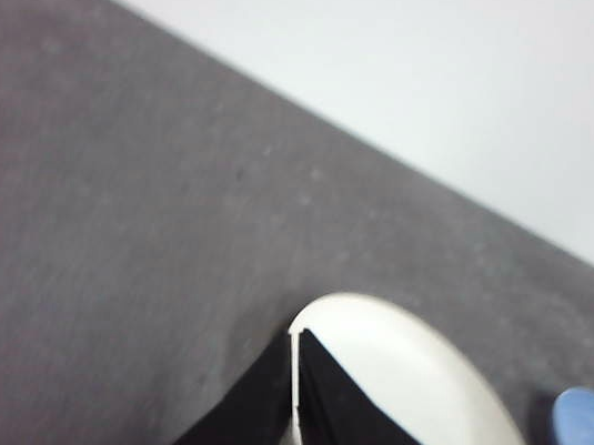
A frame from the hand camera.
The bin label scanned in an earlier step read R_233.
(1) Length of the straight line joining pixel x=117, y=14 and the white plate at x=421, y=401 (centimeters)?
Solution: Roughly 57.1 cm.
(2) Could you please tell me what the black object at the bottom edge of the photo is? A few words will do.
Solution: Part of the gripper
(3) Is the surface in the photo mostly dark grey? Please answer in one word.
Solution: Yes
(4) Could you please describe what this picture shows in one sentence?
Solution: A slightly blurry view from above shows a white, rounded plate-like object on a dark grey surface, with black gripper parts at the bottom, part of a blue object at the right edge and a pale area at the upper right.
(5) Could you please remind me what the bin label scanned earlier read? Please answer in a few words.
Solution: R_233
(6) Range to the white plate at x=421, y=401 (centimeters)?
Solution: I'd say 38.2 cm.
